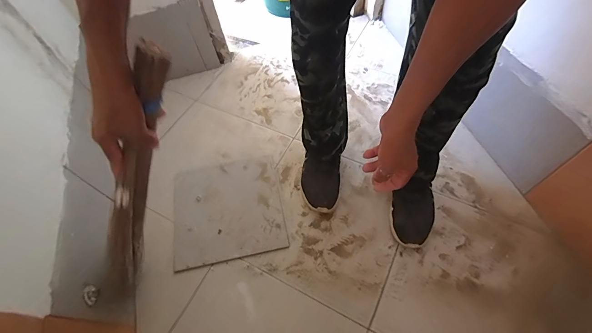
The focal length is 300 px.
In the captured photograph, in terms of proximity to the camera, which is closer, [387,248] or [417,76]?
[417,76]

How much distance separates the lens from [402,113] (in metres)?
0.448

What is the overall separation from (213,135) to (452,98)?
2.594ft

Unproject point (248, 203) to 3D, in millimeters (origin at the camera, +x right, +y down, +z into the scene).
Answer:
(-144, 112, 901)

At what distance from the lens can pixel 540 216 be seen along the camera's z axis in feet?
2.729

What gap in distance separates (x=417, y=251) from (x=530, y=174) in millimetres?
403

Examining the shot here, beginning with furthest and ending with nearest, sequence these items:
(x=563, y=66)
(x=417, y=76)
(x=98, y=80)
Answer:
1. (x=563, y=66)
2. (x=417, y=76)
3. (x=98, y=80)

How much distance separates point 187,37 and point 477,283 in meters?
1.197

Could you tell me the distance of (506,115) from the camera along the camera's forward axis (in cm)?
86.4

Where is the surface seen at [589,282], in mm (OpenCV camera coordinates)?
(726, 286, 736)

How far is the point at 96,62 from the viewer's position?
363mm

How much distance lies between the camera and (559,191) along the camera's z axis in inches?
29.73

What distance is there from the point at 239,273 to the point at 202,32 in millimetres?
876

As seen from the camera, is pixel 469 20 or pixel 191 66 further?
pixel 191 66

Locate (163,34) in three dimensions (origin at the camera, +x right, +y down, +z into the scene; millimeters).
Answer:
(-458, -456, 1032)

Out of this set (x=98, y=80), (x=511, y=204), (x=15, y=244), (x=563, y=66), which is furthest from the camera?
(x=511, y=204)

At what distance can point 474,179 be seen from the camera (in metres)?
0.910

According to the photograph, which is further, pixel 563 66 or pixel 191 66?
pixel 191 66

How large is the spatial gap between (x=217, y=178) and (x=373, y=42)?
36.21 inches

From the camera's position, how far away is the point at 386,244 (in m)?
0.817

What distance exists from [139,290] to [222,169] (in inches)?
15.98

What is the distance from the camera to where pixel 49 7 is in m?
0.871

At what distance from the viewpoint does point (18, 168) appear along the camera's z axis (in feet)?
1.976
